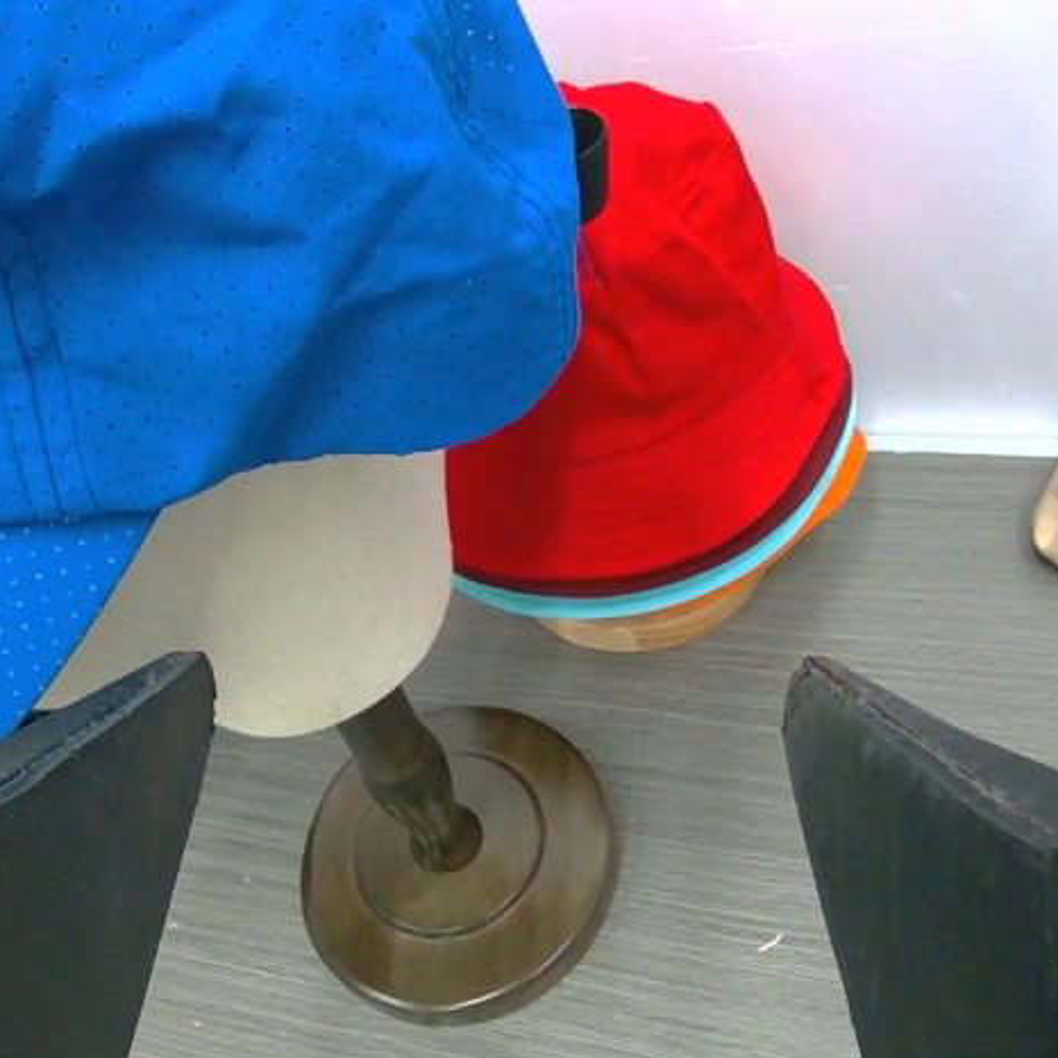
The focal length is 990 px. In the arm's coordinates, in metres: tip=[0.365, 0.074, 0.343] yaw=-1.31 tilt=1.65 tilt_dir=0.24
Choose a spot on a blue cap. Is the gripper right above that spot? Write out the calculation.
Blue cap: pixel (14, 273)
Where the gripper would land: below the picture
Offset right in the picture ≈ -0.062 m
Offset up in the picture ≈ 0.044 m
Picture right, in the arm's axes = (cos(yaw), sin(yaw)) = (cos(-1.31), sin(-1.31)) = (0.258, -0.966)
Picture up, in the arm's axes = (-sin(yaw), cos(yaw)) = (0.966, 0.258)
Move = offset right × picture right + offset up × picture up = -0.062 × (0.258, -0.966) + 0.044 × (0.966, 0.258) = (0.027, 0.071) m
New position = tip + move = (0.365, 0.074) + (0.027, 0.071) = (0.392, 0.145) m
Length of the move = √(0.027² + 0.071²) = 0.076 m
Lined up (within 0.02 m)? 0.076 ≥ 0.02, so no
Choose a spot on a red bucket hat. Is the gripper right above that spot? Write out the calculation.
Red bucket hat: pixel (673, 366)
Where the gripper would land: below the picture
Offset right in the picture ≈ 0.045 m
Offset up in the picture ≈ 0.233 m
Picture right, in the arm's axes = (cos(yaw), sin(yaw)) = (cos(-1.31), sin(-1.31)) = (0.258, -0.966)
Picture up, in the arm's axes = (-sin(yaw), cos(yaw)) = (0.966, 0.258)
Move = offset right × picture right + offset up × picture up = 0.045 × (0.258, -0.966) + 0.233 × (0.966, 0.258) = (0.237, 0.017) m
New position = tip + move = (0.365, 0.074) + (0.237, 0.017) = (0.602, 0.091) m
Length of the move = √(0.237² + 0.017²) = 0.238 m
Lined up (within 0.02 m)? 0.238 ≥ 0.02, so no
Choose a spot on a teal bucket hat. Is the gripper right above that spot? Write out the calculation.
Teal bucket hat: pixel (561, 600)
Where the gripper would land: below the picture
Offset right in the picture ≈ -0.018 m
Offset up in the picture ≈ 0.205 m
Picture right, in the arm's axes = (cos(yaw), sin(yaw)) = (cos(-1.31), sin(-1.31)) = (0.258, -0.966)
Picture up, in the arm's axes = (-sin(yaw), cos(yaw)) = (0.966, 0.258)
Move = offset right × picture right + offset up × picture up = -0.018 × (0.258, -0.966) + 0.205 × (0.966, 0.258) = (0.193, 0.070) m
New position = tip + move = (0.365, 0.074) + (0.193, 0.070) = (0.558, 0.144) m
Length of the move = √(0.193² + 0.070²) = 0.205 m
Lined up (within 0.02 m)? 0.205 ≥ 0.02, so no
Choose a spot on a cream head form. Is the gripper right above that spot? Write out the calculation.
Cream head form: pixel (289, 600)
Where the gripper would land: below the picture
Offset right in the picture ≈ -0.066 m
Offset up in the picture ≈ 0.076 m
Picture right, in the arm's axes = (cos(yaw), sin(yaw)) = (cos(-1.31), sin(-1.31)) = (0.258, -0.966)
Picture up, in the arm's axes = (-sin(yaw), cos(yaw)) = (0.966, 0.258)
Move = offset right × picture right + offset up × picture up = -0.066 × (0.258, -0.966) + 0.076 × (0.966, 0.258) = (0.056, 0.083) m
New position = tip + move = (0.365, 0.074) + (0.056, 0.083) = (0.421, 0.157) m
Length of the move = √(0.056² + 0.083²) = 0.100 m
Lined up (within 0.02 m)? 0.100 ≥ 0.02, so no
